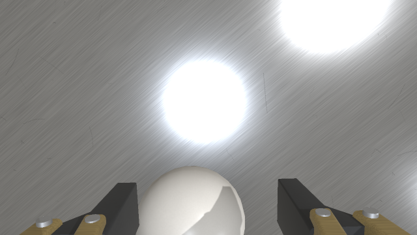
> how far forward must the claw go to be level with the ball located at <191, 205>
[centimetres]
About 2.2 cm
